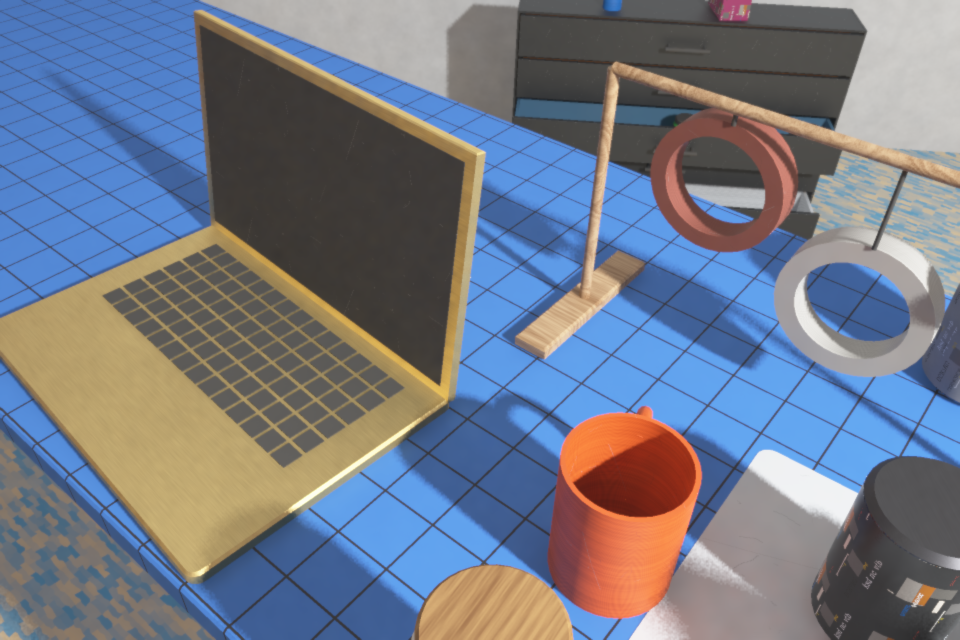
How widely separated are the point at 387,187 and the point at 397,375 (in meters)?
0.15

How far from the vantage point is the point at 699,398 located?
0.65 m

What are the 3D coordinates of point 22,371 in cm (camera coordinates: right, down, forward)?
(-35.2, 4.0, 63.6)

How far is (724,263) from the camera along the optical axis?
2.573ft

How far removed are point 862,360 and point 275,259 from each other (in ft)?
1.57

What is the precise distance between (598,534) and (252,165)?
43.4 cm

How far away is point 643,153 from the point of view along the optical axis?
85.45 inches

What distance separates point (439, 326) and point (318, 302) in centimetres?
15.4

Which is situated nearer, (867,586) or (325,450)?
(867,586)

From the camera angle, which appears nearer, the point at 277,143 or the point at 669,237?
the point at 277,143

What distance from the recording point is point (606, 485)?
1.773ft

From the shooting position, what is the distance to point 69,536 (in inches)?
60.73

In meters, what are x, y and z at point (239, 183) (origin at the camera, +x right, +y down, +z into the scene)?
(-0.211, -0.120, 0.726)

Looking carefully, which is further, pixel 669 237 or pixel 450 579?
pixel 669 237

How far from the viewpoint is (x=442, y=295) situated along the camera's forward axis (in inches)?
22.86

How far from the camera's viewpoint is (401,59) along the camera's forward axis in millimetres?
2738

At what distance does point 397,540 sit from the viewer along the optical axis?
21.31 inches
